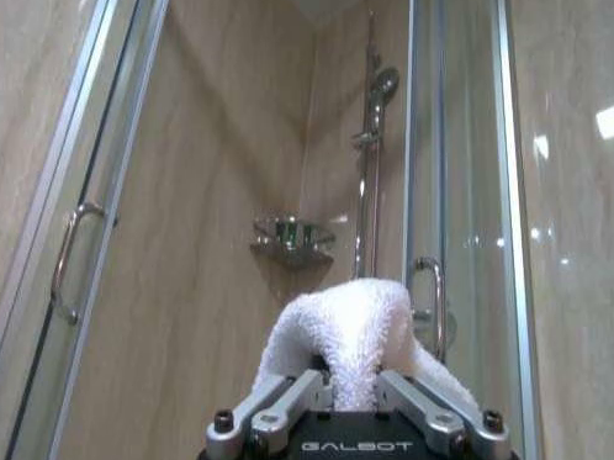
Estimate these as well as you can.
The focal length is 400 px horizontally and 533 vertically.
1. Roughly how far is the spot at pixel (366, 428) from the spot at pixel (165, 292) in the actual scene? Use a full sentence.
Going straight from the spot at pixel (366, 428) to the spot at pixel (165, 292) covers 4.0 feet.
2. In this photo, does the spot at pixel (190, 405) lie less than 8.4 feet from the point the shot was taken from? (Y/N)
Y
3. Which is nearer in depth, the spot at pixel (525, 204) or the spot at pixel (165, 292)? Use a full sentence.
Weighing the spot at pixel (525, 204) against the spot at pixel (165, 292) for camera distance, the nearer is the spot at pixel (525, 204).
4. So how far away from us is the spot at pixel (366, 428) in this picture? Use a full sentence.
The spot at pixel (366, 428) appears at a camera distance of 0.5 feet.
